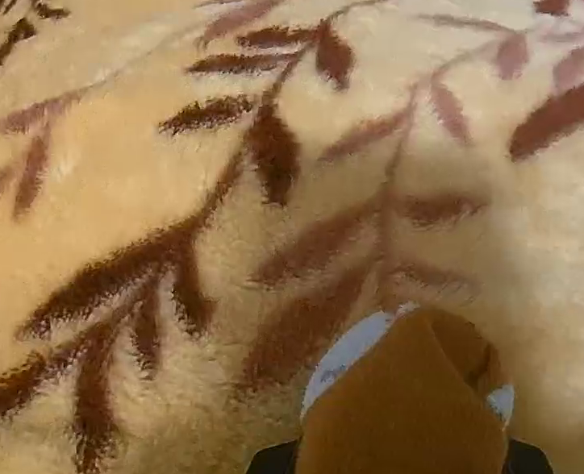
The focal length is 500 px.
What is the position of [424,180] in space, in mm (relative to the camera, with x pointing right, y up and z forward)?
(44, 19, 162)

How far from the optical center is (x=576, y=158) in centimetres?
16.5

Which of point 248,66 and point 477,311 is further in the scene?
point 248,66

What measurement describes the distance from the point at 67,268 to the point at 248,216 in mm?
62

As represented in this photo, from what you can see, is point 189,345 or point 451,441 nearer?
point 451,441

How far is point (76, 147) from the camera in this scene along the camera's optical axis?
18.4 centimetres

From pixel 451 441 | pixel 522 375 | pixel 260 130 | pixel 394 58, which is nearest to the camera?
pixel 451 441

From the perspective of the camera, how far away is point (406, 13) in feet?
0.772

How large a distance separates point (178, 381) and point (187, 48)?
0.534ft

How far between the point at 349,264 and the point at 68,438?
3.62 inches

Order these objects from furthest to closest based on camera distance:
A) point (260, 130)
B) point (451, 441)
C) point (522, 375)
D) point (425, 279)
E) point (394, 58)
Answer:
point (394, 58)
point (260, 130)
point (425, 279)
point (522, 375)
point (451, 441)

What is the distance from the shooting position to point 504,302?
12.8cm

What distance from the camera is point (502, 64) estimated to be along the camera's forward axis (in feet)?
0.658

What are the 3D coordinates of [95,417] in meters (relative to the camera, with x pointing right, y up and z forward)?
(-0.052, -0.043, 0.114)

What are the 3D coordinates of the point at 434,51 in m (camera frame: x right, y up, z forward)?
(0.061, 0.085, 0.208)

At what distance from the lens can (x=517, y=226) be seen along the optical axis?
147 millimetres

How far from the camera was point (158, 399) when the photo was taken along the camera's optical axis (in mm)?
117

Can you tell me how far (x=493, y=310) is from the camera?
12.7cm

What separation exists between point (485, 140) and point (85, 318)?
148 millimetres

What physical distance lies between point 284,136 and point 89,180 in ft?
0.241

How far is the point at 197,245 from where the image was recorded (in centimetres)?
15.1

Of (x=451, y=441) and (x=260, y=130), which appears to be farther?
(x=260, y=130)

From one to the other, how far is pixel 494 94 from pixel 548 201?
5.8 cm
